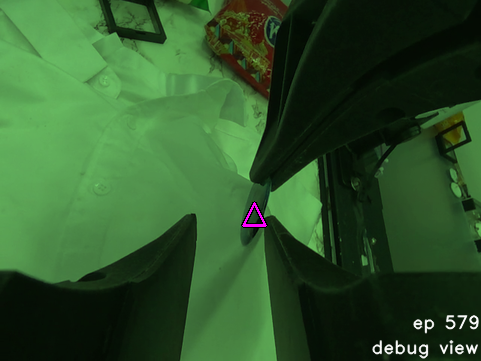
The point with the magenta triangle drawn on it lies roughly 1.4 cm from the fingertips.
